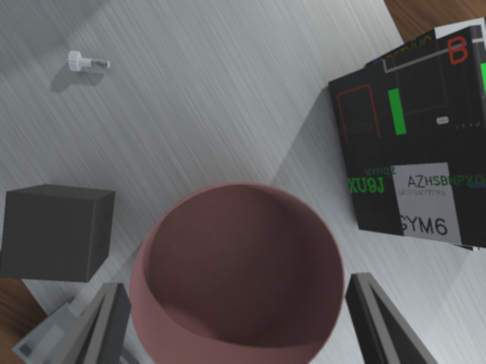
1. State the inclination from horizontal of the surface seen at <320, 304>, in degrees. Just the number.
86
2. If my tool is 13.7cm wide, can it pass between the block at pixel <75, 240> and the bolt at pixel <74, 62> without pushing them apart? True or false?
false
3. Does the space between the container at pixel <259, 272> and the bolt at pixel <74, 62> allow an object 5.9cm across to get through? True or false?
true
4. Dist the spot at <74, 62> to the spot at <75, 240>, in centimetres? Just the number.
11.1
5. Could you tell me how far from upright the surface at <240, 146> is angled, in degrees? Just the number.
90
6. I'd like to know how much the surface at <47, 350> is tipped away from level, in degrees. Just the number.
0
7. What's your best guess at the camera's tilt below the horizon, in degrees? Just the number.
80
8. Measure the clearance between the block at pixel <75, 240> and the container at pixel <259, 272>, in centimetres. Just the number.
2.2
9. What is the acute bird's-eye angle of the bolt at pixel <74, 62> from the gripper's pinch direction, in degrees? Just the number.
6
